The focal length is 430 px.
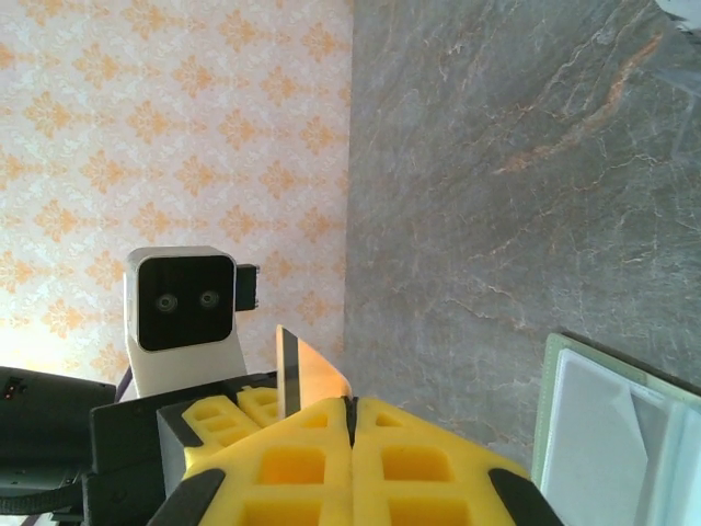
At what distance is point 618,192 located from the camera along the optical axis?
7.87 inches

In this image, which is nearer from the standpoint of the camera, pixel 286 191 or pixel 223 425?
pixel 223 425

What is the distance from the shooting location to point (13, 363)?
60.5 centimetres

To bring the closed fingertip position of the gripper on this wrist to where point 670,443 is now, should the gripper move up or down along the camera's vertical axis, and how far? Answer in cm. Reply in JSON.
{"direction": "down", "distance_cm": 3.9}

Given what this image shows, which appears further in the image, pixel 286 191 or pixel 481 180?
pixel 286 191

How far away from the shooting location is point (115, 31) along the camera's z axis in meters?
0.579

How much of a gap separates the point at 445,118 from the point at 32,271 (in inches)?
23.28

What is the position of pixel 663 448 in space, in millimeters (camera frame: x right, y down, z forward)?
(126, 77, 173)

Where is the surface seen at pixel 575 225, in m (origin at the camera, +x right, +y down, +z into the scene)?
(0.116, -0.018, 0.225)

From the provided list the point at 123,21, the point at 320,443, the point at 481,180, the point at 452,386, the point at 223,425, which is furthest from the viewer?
the point at 123,21

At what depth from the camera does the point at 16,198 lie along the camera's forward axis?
0.575m

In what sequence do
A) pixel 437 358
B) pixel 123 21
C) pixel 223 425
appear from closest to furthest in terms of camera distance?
pixel 223 425 < pixel 437 358 < pixel 123 21

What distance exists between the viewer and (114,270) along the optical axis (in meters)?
0.623

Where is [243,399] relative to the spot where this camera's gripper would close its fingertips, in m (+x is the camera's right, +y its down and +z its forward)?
(-0.044, 0.020, 0.074)

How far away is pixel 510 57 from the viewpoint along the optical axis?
273 mm

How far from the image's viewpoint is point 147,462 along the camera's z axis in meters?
0.169

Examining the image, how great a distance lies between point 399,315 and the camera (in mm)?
453

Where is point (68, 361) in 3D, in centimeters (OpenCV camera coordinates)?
(-41.9, 14.9, 62.0)

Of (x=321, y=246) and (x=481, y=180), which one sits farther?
(x=321, y=246)

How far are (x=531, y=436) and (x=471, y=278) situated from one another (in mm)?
113

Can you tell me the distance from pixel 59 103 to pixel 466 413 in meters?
0.636

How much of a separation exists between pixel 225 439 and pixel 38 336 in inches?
24.51

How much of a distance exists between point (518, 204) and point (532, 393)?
11.7 centimetres

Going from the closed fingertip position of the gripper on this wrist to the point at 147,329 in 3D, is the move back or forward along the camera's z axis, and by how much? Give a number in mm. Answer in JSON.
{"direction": "forward", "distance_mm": 86}

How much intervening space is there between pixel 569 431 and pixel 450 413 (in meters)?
0.140

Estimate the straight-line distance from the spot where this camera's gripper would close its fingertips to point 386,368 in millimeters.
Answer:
409

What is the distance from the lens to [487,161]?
0.298 metres
